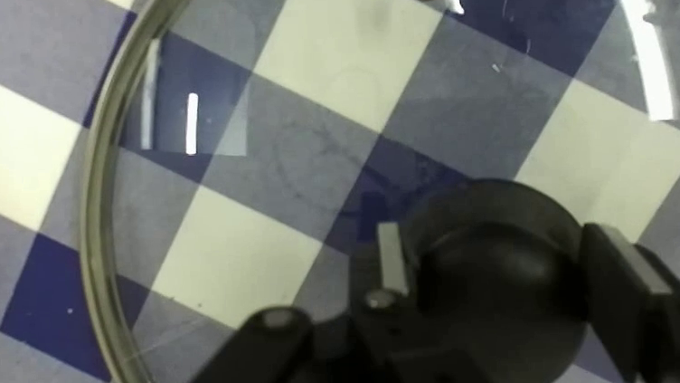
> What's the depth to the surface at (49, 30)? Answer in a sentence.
The surface at (49, 30) appears at a camera distance of 216 millimeters.
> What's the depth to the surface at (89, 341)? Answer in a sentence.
The surface at (89, 341) appears at a camera distance of 236 millimeters.
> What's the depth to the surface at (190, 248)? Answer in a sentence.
The surface at (190, 248) appears at a camera distance of 224 millimeters.
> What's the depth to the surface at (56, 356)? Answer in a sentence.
The surface at (56, 356) appears at a camera distance of 238 millimeters.
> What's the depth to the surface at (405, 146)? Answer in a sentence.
The surface at (405, 146) appears at a camera distance of 209 millimeters.
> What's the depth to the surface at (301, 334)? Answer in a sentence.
The surface at (301, 334) appears at a camera distance of 116 millimeters.
